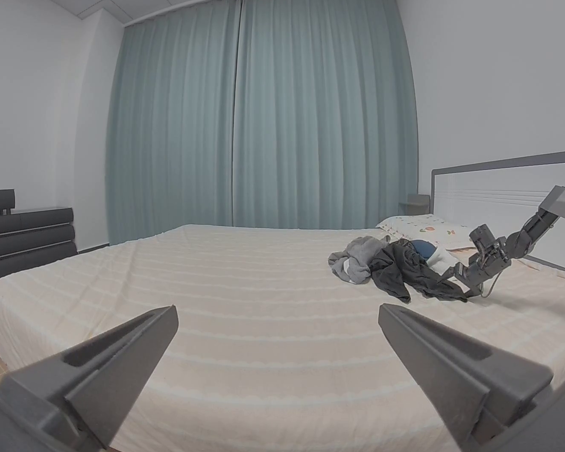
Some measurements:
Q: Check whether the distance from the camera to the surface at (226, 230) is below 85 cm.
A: no
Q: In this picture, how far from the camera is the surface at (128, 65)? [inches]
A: around 74.1 in
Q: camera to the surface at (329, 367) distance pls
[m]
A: around 0.350 m
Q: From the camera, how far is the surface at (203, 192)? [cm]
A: around 198.2 cm
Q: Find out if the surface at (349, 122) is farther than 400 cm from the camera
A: no
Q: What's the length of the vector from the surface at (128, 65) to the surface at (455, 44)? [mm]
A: around 3250 mm
